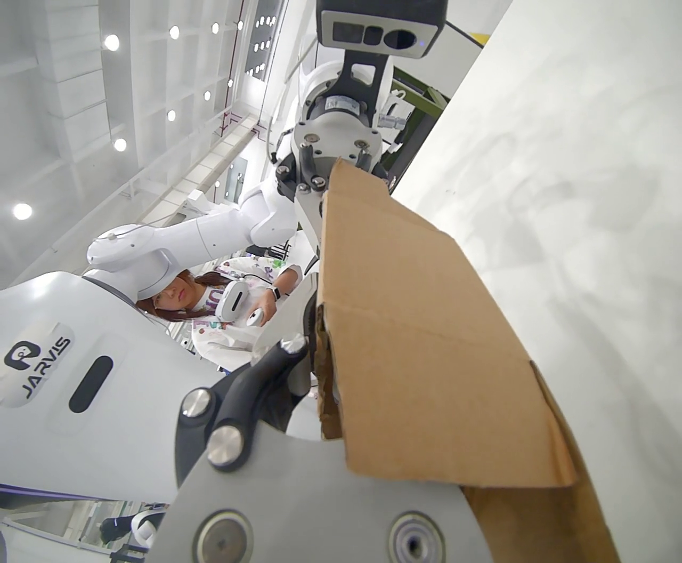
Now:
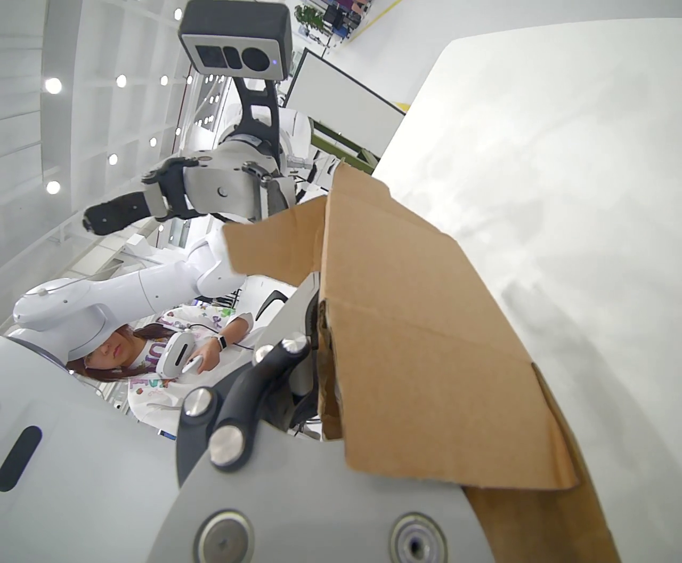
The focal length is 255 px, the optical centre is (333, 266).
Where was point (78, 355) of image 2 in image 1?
[146, 295]
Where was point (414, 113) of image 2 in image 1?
[500, 34]
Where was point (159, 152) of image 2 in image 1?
[213, 106]
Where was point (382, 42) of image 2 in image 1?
out of view
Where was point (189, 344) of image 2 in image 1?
[244, 292]
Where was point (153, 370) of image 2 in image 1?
[213, 313]
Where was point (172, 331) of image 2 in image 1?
[228, 280]
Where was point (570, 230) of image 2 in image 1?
out of view
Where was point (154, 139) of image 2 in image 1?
[208, 93]
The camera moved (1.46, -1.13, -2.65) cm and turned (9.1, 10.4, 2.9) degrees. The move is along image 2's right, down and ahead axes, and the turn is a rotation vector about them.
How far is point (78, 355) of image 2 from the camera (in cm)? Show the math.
Same point in image 1: (146, 295)
Lens distortion: too large to triangulate
Depth ≈ 42.5 cm
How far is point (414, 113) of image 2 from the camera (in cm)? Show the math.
Same point in image 1: (500, 34)
Lens distortion: too large to triangulate
Depth ≈ 48.8 cm
